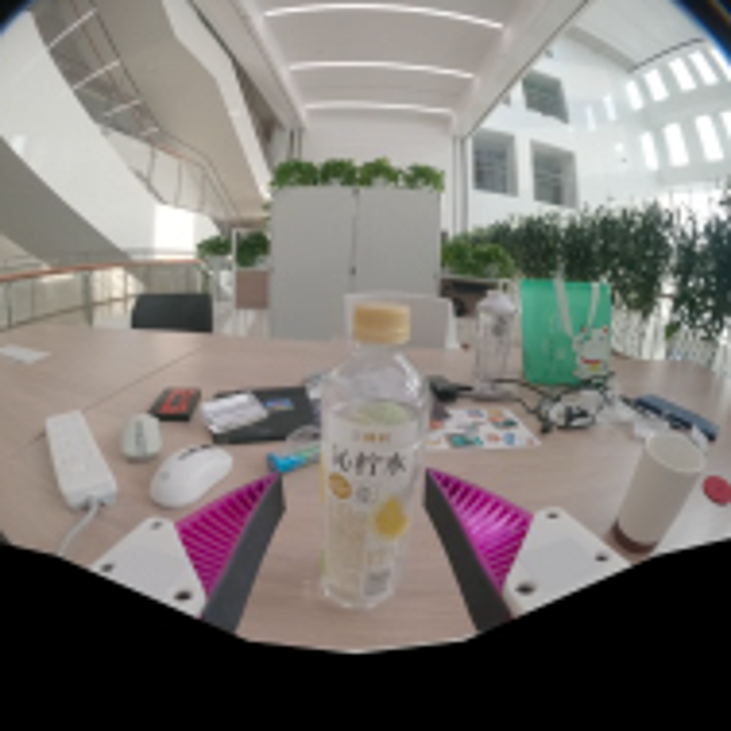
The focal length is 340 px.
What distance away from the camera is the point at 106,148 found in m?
2.207

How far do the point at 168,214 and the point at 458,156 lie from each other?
7794 mm

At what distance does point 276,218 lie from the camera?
279.2cm

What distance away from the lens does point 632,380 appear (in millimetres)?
771

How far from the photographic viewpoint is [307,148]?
7.924 meters

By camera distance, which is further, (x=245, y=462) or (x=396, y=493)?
(x=245, y=462)

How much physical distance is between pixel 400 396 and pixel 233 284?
3251mm

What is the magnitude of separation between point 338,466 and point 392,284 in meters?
2.903

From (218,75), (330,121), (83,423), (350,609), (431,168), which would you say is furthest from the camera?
(330,121)

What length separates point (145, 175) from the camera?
3.576 meters

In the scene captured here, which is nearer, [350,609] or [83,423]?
[350,609]

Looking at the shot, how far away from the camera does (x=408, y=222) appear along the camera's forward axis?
282.5cm

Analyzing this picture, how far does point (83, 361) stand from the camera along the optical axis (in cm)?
71.5

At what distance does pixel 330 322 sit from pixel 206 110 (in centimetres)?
524.0

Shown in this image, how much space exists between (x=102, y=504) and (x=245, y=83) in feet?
29.198

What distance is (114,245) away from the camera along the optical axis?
277.3 centimetres

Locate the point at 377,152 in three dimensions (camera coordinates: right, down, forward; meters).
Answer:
(0.357, -5.809, 7.970)

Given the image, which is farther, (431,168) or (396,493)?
(431,168)

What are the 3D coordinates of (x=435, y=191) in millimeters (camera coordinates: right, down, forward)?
(652, -1587, 2772)

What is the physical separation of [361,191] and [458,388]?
2.651 metres

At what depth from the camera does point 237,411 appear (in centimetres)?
49.7

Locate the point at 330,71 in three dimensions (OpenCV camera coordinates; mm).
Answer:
(-751, -6737, 5514)

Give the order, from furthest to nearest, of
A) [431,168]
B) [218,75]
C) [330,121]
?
[330,121] → [218,75] → [431,168]
